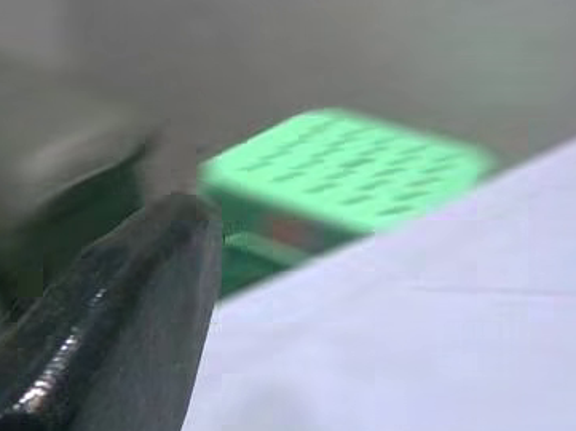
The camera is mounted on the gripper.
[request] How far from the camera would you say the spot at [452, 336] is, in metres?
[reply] About 0.207 m.
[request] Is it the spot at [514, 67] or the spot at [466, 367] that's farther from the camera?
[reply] The spot at [514, 67].
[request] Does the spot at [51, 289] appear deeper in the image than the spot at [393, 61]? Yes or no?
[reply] No.
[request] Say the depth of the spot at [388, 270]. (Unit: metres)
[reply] About 0.241 m.
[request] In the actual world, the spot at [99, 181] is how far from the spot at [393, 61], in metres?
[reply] About 0.408 m.
